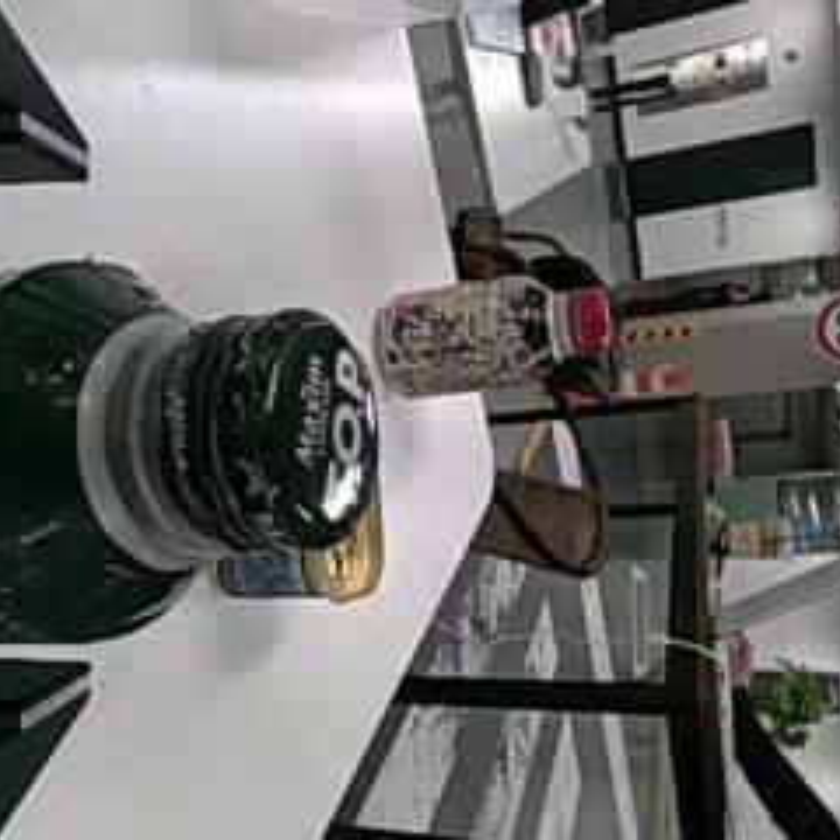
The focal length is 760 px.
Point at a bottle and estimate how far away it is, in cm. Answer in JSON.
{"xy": [75, 446], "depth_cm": 10.8}
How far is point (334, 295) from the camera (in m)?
0.413
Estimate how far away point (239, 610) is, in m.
0.316
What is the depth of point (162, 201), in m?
0.290
